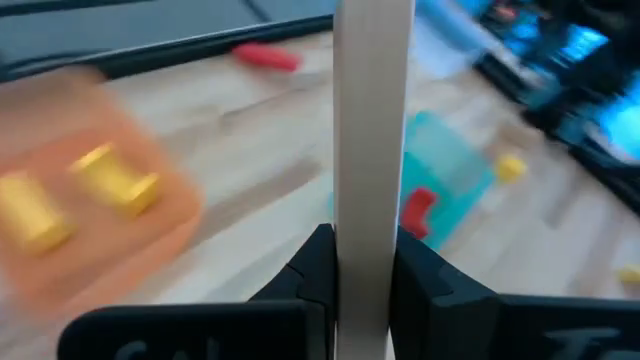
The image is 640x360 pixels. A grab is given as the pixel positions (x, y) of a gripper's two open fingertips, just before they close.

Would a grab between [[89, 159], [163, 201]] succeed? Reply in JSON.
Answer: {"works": true}

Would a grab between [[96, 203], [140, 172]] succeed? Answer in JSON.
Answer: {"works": true}

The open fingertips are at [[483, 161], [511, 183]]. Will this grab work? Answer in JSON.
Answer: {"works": false, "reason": "slips"}

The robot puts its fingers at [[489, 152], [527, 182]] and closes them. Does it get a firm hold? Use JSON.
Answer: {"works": true}

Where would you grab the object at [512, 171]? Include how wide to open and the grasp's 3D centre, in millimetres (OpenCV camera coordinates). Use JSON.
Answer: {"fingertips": [[493, 159], [520, 181]], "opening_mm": 54, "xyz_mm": [296, -21, 518]}

